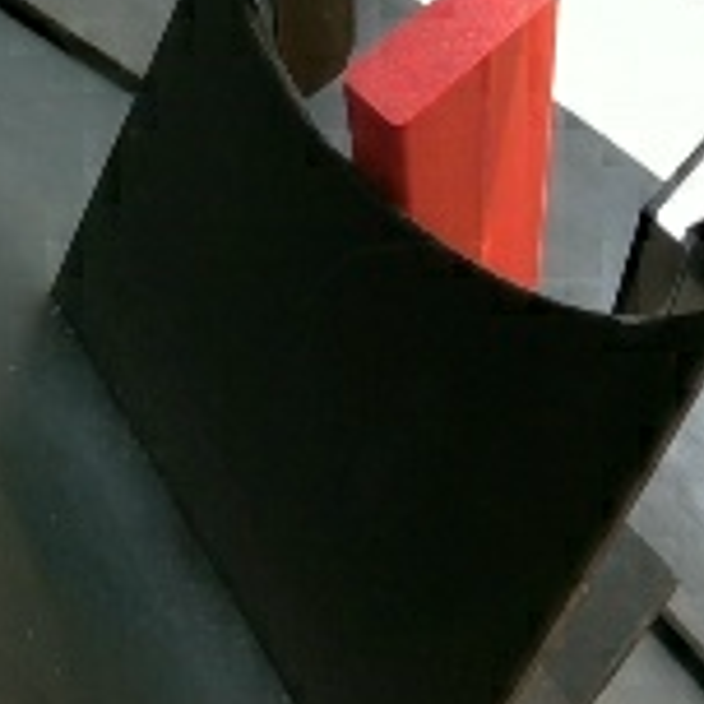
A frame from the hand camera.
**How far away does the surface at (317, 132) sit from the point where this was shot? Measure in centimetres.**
12.9 cm or so.

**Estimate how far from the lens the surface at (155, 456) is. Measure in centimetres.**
14.2 cm from the camera.

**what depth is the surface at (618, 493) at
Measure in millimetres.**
Close to 94 mm.

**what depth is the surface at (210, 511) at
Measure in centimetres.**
About 13.2 cm from the camera.

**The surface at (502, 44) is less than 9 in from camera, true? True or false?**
true

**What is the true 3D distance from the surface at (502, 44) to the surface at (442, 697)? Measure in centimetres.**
Approximately 8.0 cm.

